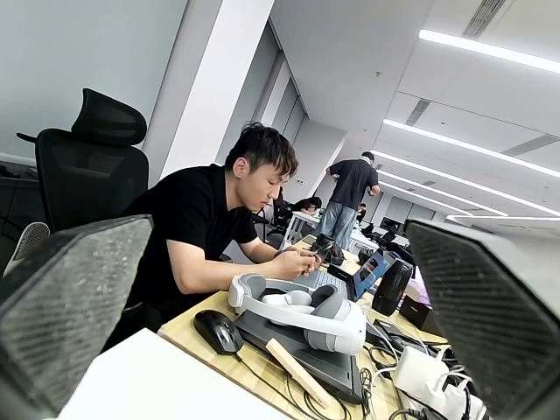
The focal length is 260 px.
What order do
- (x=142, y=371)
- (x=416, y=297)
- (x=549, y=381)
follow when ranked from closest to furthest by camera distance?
(x=549, y=381)
(x=142, y=371)
(x=416, y=297)

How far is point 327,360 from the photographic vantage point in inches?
20.01

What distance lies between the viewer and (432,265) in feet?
0.248

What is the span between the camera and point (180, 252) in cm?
64.7

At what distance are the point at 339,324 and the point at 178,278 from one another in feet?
1.253

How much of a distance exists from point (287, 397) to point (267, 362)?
0.072m

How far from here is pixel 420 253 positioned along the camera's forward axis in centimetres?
8.2

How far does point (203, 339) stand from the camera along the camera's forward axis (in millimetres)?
469

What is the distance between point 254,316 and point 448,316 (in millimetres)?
534

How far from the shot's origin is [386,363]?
622mm

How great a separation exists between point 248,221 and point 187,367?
0.622 metres

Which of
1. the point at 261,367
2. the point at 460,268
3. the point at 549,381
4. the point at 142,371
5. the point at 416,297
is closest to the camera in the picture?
the point at 549,381

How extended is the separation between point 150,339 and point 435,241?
456 mm

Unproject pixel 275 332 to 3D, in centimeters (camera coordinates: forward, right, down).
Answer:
(53.0, -0.8, 23.2)

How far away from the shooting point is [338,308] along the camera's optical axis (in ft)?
1.756

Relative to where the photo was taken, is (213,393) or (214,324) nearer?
(213,393)

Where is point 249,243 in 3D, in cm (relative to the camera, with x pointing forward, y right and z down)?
(100.4, -11.1, 10.1)

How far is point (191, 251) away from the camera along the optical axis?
2.150ft

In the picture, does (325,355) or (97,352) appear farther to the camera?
(325,355)

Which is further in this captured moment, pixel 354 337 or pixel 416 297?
pixel 416 297

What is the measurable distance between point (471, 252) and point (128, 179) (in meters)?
1.106

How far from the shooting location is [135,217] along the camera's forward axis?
8.1 centimetres

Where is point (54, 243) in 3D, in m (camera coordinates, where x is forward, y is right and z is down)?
(0.058, -0.049, 0.006)
